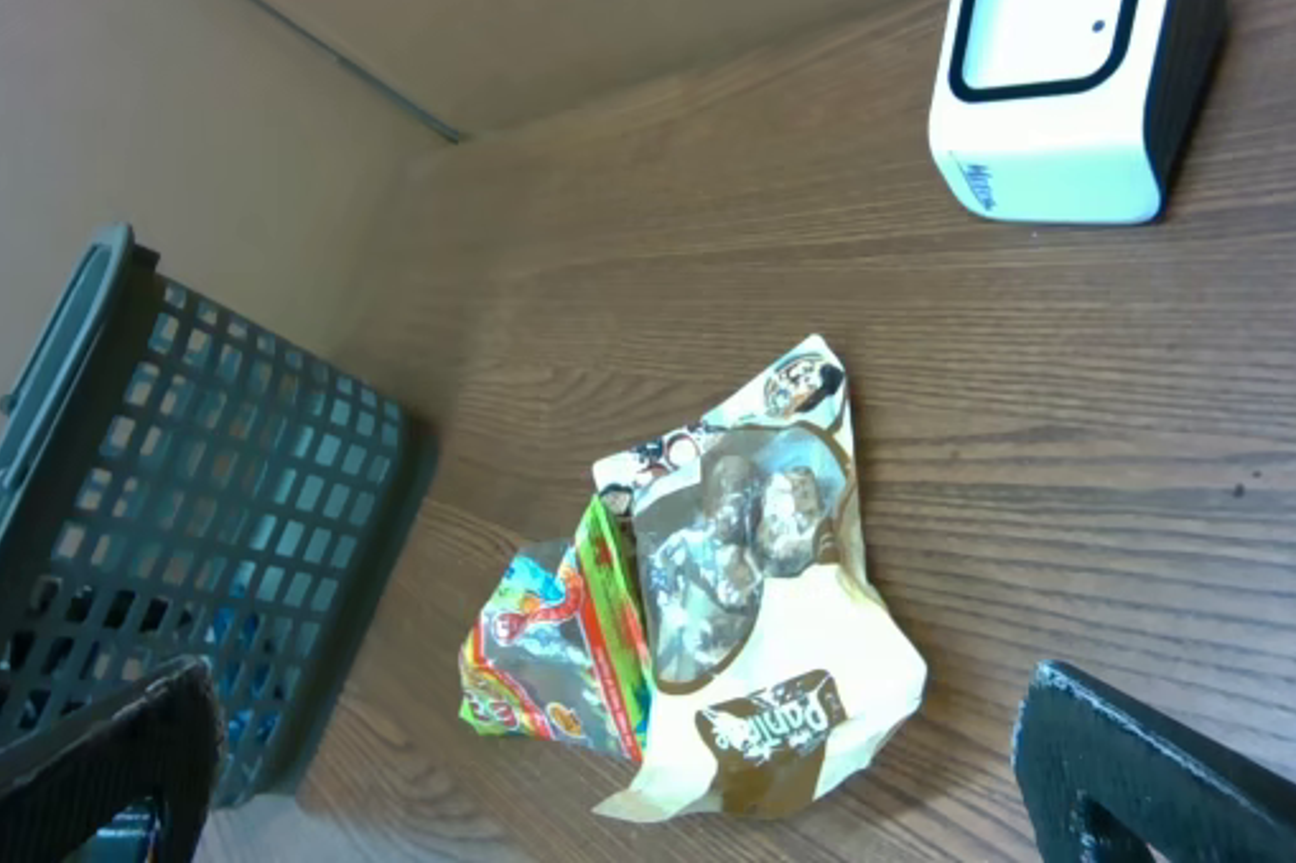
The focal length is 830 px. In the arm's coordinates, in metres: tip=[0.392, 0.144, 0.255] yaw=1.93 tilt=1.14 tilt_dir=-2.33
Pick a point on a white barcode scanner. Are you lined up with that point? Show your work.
White barcode scanner: pixel (1088, 24)
Spot straight below the gripper: (1189, 824)
Offset right in the picture ≈ 0.063 m, after correcting for the viewing angle (in raw pixels, the point is left of the landing spot)
Offset up in the picture ≈ 0.266 m
Picture right, in the arm's axes = (cos(yaw), sin(yaw)) = (cos(1.93), sin(1.93)) = (-0.352, 0.936)
Picture up, in the arm's axes = (-sin(yaw), cos(yaw)) = (-0.936, -0.352)
Move = offset right × picture right + offset up × picture up = 0.063 × (-0.352, 0.936) + 0.266 × (-0.936, -0.352) = (-0.271, -0.035) m
Target = tip + move = (0.392, 0.144) + (-0.271, -0.035) = (0.121, 0.109) m
Length of the move = √((-0.271)² + (-0.035)²) = 0.273 m
Lined up (within 0.02 m)? 0.273 ≥ 0.02, so no
